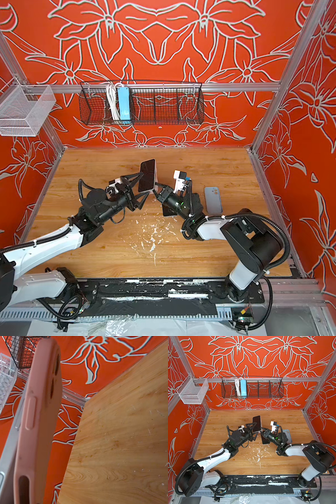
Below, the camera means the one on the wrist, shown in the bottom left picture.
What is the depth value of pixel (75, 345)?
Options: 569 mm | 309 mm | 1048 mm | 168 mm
569 mm
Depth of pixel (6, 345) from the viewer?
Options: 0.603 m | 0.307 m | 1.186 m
0.603 m
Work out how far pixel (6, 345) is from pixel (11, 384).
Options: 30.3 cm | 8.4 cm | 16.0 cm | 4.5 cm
16.0 cm
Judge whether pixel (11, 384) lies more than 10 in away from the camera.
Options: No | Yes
Yes
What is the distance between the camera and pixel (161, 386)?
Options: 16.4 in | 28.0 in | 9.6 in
16.4 in
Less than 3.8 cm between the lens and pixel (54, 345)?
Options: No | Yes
No
